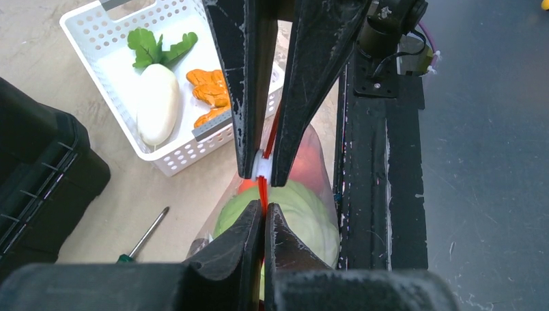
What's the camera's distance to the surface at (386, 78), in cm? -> 47.6 cm
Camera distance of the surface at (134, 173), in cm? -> 42.0 cm
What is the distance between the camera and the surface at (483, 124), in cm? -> 44.2 cm
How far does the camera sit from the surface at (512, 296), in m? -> 0.340 m
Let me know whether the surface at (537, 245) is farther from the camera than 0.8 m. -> no
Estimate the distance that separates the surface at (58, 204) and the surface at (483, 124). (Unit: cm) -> 58.1 cm
